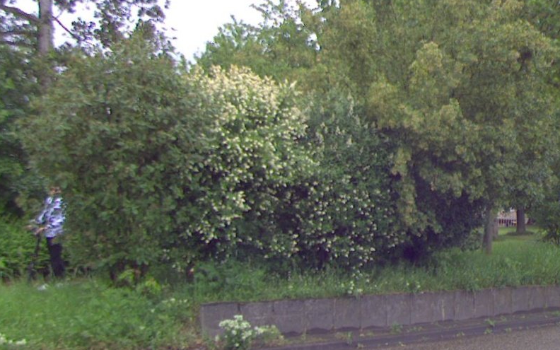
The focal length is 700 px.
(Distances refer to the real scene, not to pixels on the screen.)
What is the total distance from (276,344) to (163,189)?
237 centimetres

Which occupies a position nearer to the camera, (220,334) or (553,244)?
(220,334)

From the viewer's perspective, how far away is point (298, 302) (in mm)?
9609

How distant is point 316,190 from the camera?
1029 centimetres

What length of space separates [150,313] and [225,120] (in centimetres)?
267

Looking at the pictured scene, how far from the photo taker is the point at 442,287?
11.2 meters

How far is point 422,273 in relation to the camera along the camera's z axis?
11332mm

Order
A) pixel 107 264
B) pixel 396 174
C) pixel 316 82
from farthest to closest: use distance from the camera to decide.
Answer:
pixel 316 82
pixel 396 174
pixel 107 264

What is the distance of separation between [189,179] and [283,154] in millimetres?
1460

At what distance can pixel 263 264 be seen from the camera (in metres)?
10.5

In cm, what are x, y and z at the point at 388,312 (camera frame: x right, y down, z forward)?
(165, 202, 1048)

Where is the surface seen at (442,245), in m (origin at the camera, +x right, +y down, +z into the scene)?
(2.98, 1.25, 12.59)

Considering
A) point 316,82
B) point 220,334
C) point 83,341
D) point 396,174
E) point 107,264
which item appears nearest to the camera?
point 83,341

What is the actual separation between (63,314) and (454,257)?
718 cm

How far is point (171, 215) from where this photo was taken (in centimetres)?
939

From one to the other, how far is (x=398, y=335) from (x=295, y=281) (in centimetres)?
168

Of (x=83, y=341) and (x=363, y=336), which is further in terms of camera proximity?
(x=363, y=336)

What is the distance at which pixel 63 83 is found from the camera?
30.2 ft

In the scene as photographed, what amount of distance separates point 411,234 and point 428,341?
1.80 meters

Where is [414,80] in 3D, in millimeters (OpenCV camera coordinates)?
(2102, -1416, 10847)

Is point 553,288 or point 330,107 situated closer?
point 330,107

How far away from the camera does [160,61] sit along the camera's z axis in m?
9.28

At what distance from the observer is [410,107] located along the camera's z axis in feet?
38.5
